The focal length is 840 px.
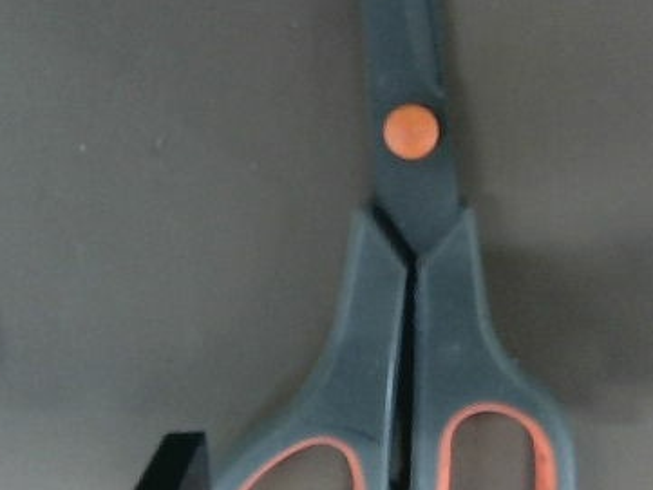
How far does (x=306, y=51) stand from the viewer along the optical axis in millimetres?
154

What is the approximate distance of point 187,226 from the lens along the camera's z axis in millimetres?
165

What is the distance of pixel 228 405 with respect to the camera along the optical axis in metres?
0.174

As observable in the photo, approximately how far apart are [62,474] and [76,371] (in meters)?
0.023

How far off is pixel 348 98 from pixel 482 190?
3.1 cm

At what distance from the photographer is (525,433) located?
170 mm

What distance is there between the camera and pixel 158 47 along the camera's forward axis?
0.513ft

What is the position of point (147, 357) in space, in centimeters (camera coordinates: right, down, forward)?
(-3.6, 2.3, 17.3)

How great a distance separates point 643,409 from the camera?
0.547 ft

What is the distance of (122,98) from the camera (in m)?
0.159

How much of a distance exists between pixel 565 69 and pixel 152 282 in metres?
0.090

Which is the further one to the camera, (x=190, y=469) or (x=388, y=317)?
(x=388, y=317)

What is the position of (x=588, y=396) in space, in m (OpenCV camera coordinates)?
(0.053, 0.031, 0.167)

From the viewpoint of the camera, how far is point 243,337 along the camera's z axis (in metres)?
0.170

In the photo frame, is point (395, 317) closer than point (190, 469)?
No

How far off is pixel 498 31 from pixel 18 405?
0.399ft

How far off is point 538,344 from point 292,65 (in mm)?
73

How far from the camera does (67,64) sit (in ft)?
0.520

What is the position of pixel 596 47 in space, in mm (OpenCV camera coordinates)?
(50, -36, 150)

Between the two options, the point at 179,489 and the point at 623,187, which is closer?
the point at 179,489
